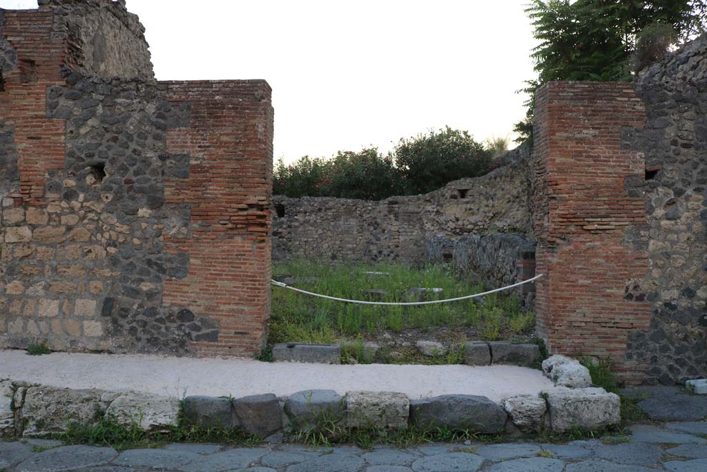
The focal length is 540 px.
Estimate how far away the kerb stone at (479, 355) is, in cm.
568.8
